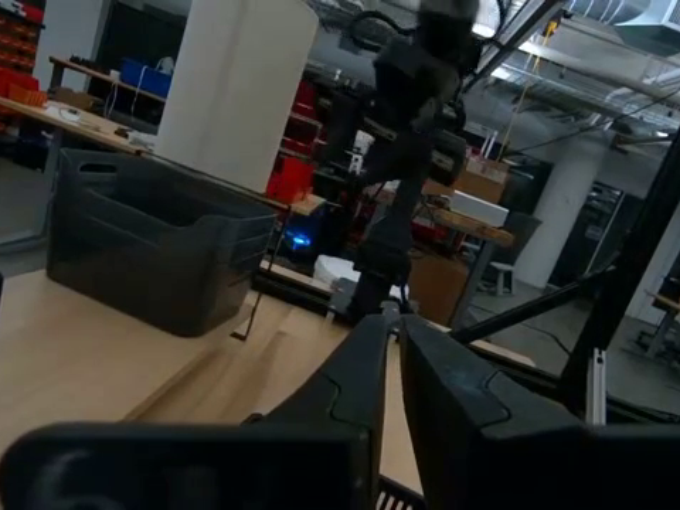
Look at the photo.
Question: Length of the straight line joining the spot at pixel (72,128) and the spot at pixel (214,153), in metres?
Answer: About 2.22 metres

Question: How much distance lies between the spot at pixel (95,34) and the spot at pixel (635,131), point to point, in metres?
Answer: About 4.97 metres

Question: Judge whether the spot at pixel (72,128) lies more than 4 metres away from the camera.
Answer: No

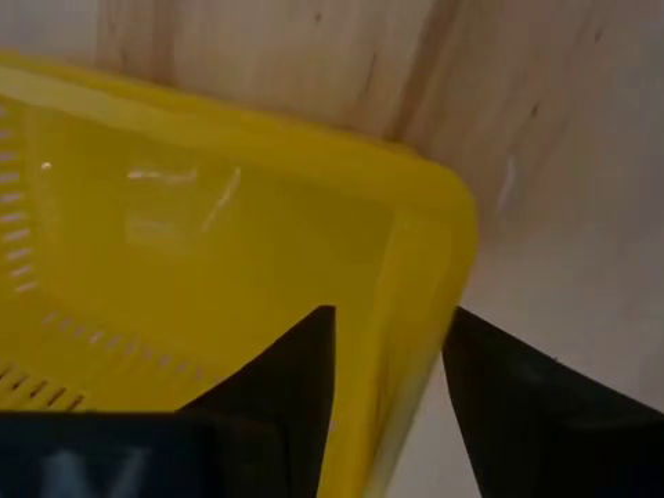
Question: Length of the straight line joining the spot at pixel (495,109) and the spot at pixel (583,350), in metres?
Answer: About 0.08 metres

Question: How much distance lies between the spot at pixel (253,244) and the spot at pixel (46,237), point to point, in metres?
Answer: About 0.09 metres

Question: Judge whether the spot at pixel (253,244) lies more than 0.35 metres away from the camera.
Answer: No

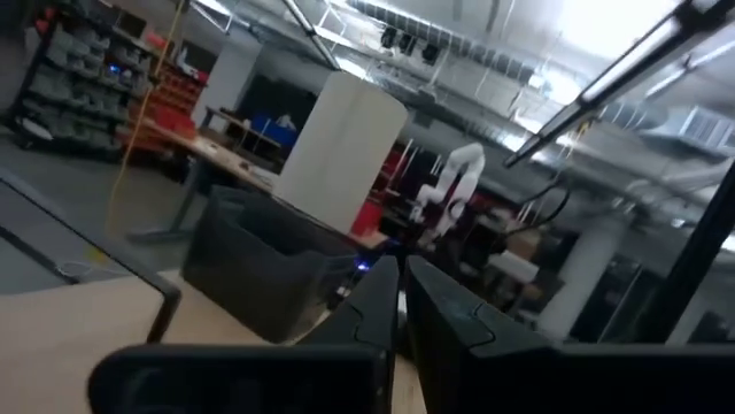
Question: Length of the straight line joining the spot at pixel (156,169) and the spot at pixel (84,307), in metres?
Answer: About 4.42 metres

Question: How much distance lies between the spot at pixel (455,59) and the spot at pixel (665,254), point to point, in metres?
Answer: About 3.05 metres

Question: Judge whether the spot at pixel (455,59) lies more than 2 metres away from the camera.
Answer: Yes

